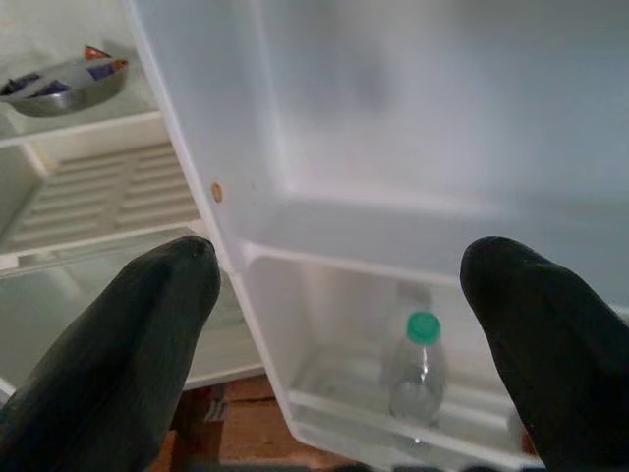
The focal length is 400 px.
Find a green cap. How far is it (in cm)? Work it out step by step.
Pixel: (423, 328)
Edges: (407, 328), (439, 328)
Span in pixels = 439 − 407 = 32 px
True span ≈ 2.8 cm
Distance = focal length × true span / span in pixels = 400 × 2.8 / 32 = 35.0 cm
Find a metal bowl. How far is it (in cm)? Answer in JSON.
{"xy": [73, 100], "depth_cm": 44.9}
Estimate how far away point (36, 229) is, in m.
0.547
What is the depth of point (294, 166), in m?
0.304
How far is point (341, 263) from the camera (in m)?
0.274
